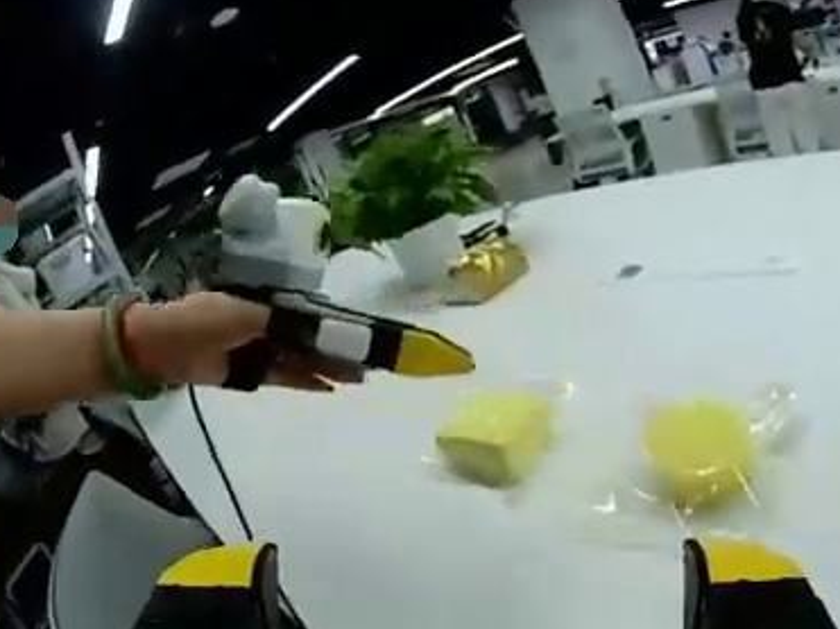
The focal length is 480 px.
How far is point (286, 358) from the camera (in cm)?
32.9
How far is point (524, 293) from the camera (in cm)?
76.9
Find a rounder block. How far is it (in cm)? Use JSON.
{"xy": [698, 449], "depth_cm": 28.3}
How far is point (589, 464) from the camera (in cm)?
37.0
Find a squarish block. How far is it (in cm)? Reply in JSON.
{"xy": [499, 435], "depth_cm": 38.4}
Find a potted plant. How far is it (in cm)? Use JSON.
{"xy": [410, 177], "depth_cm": 88.0}
